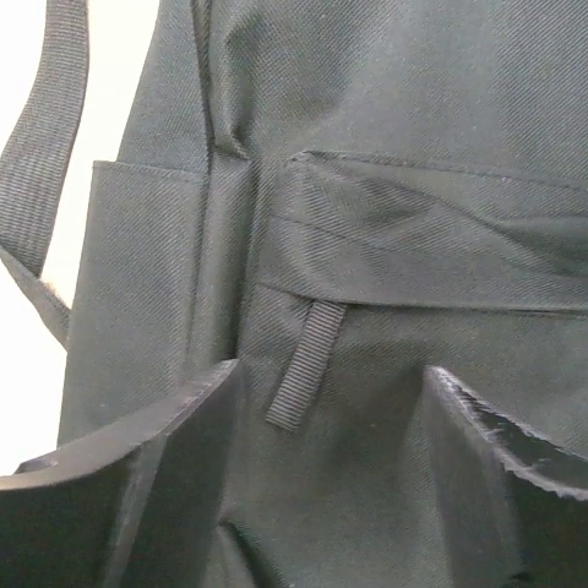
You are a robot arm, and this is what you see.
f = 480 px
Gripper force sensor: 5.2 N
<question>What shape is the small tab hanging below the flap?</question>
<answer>a narrow rectangle</answer>
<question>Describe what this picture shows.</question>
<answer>A close view of a dark fabric bag with a flap, a side pocket and straps on a pale surface, with two dark gripper fingers at the bottom.</answer>
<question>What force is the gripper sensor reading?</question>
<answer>5.2 N</answer>
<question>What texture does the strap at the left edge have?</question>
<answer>ribbed, woven webbing</answer>
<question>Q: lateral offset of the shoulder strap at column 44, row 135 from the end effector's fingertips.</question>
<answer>left by 12.1 cm</answer>
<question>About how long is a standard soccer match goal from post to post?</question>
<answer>A full-size soccer goal is about 7.32 metres wide between the posts.</answer>
